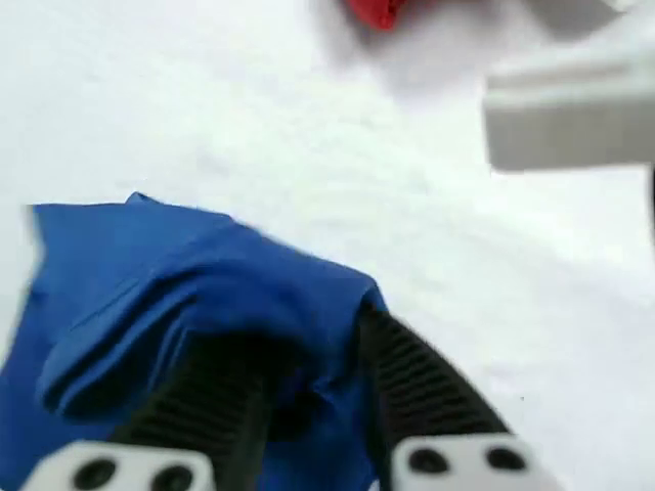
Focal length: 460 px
**Question:** Judge whether the surface at x=162, y=147 lies more than 9 cm away from the camera.
1. No 2. Yes
**Answer:** 2. Yes

**Question:** Camera-to-surface at x=550, y=312 range?
1. 37.8 cm 2. 75.1 cm 3. 19.0 cm
**Answer:** 3. 19.0 cm

**Question:** Taking the surface at x=193, y=310 as the reference, how far behind it is the surface at x=117, y=126 in depth?
1. 5.1 cm 2. 18.8 cm 3. 9.8 cm 4. 35.9 cm
**Answer:** 3. 9.8 cm

**Question:** Do you think the surface at x=413, y=59 or the surface at x=304, y=343 is closer to the camera?
1. the surface at x=304, y=343 2. the surface at x=413, y=59
**Answer:** 1. the surface at x=304, y=343

